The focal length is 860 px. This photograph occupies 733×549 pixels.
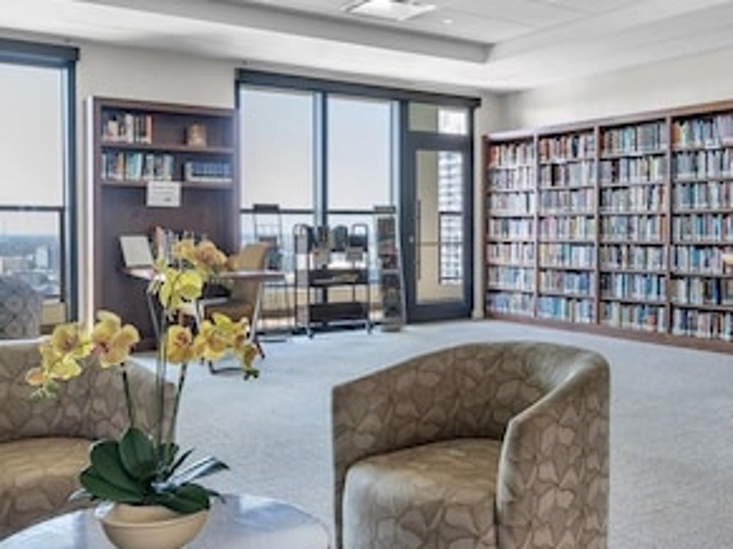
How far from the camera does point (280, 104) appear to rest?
9700 mm

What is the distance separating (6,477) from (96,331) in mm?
1036

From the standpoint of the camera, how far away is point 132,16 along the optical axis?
719 centimetres

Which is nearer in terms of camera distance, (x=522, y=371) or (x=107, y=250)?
(x=522, y=371)

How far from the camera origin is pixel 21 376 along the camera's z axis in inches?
123

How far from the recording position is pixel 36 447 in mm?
2971

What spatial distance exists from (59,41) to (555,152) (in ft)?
17.0

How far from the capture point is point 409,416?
9.63ft

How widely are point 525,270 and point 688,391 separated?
14.1 ft

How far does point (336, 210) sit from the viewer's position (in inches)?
393

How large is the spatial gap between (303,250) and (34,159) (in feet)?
9.15

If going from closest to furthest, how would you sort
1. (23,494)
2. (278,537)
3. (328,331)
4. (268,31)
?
(278,537), (23,494), (268,31), (328,331)

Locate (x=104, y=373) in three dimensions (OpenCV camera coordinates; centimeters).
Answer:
(-93, 36, 322)

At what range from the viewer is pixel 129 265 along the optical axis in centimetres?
836

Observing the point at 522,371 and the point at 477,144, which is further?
the point at 477,144

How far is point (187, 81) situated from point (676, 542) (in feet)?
22.9

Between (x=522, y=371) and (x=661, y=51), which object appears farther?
(x=661, y=51)

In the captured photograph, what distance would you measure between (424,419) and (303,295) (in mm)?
7080

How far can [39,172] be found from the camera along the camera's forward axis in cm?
836

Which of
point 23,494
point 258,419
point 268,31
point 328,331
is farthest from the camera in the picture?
point 328,331

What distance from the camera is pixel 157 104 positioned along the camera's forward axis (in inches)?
333

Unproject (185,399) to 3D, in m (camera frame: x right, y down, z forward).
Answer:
(-1.18, 0.83, 5.84)

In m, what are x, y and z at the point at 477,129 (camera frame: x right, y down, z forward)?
(1.41, -1.81, 10.64)
